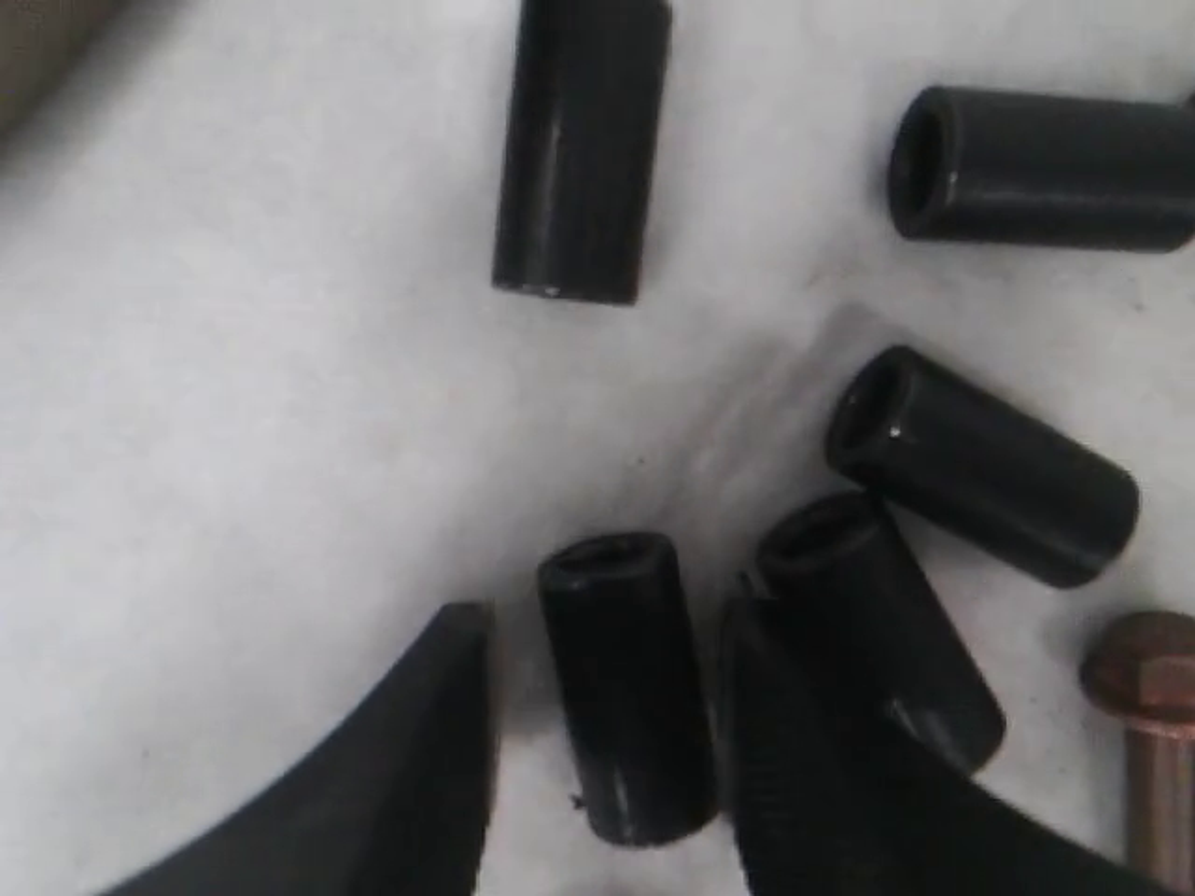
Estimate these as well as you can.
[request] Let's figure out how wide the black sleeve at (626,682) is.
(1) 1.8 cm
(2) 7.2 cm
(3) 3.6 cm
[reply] 1
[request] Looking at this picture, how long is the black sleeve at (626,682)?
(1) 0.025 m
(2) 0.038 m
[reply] 2
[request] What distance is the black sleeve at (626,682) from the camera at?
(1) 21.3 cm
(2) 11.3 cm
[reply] 2
